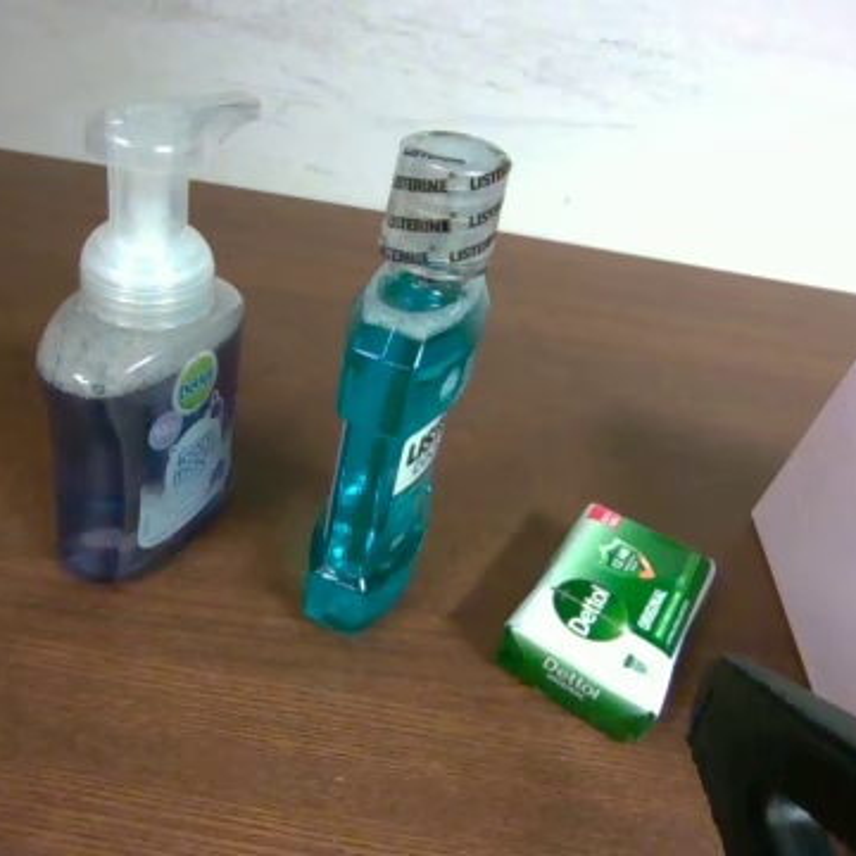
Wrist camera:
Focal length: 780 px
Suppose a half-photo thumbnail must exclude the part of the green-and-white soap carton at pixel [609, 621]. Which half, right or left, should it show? Left
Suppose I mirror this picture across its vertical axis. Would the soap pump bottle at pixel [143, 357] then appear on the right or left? Right
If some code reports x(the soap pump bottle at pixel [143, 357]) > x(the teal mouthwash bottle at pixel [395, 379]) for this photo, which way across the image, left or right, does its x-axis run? Left
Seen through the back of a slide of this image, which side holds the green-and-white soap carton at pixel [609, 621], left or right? Left
